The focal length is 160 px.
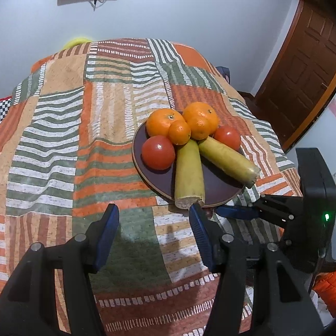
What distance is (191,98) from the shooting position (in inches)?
14.23

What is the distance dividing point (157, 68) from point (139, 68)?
0.050 m

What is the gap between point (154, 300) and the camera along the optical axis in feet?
0.420

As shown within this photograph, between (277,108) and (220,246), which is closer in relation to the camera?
(220,246)

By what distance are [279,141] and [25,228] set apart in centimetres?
226.2

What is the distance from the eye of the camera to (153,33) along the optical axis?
2.899 feet

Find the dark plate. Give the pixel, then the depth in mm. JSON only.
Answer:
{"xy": [216, 186], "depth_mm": 229}

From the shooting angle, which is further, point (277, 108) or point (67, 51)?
point (277, 108)

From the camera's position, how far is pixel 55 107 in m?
0.258

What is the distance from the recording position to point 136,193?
19.6 centimetres

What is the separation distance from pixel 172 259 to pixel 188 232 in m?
0.041

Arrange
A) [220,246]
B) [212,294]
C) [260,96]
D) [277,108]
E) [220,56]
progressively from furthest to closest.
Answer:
[260,96]
[277,108]
[220,56]
[212,294]
[220,246]

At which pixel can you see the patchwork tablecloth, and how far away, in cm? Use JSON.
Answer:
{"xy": [50, 145], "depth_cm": 22.1}

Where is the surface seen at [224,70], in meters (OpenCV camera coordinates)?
(0.531, -0.871, 1.167)

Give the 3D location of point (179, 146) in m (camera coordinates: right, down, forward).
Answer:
(0.017, -0.031, 0.225)

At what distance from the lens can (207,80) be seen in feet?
1.345

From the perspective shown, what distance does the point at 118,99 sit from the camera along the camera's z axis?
0.987 feet

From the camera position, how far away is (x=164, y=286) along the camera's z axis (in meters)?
0.139

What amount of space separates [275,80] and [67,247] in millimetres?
2278
